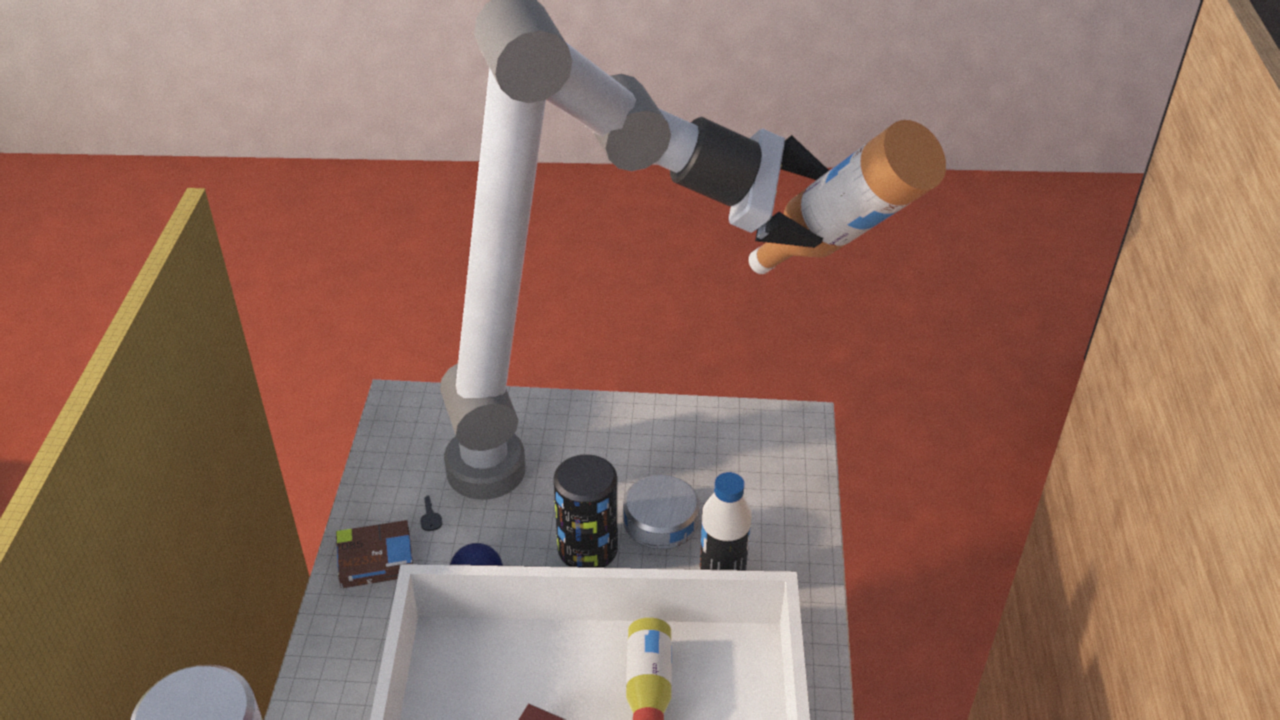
What's the as-the-crow-flies distance from the bottle at pixel column 726, row 526 to the surface at column 961, row 568, in m? Number only. Answer: 1.43
Tell me how far it is between the surface at column 511, row 218 and the can at pixel column 661, row 511. (in m) Number only. Answer: 0.38
What is the true 3D distance from the key at pixel column 430, row 517 to the surface at column 598, row 680, in m? Number only. Answer: 0.29
distance camera the can at pixel column 661, row 511
(in m) Number only. Answer: 1.40
please estimate depth for the box at pixel column 372, row 553
(in m) Number only. Answer: 1.37
What depth does the camera see the key at pixel column 430, row 517 at, in m? Number only. Answer: 1.43
The bottle at pixel column 726, row 526 is how far from the camera, in m? Number only. Answer: 1.29
From the camera, how far is the surface at column 1086, row 323, in m? Number only. Answer: 3.14
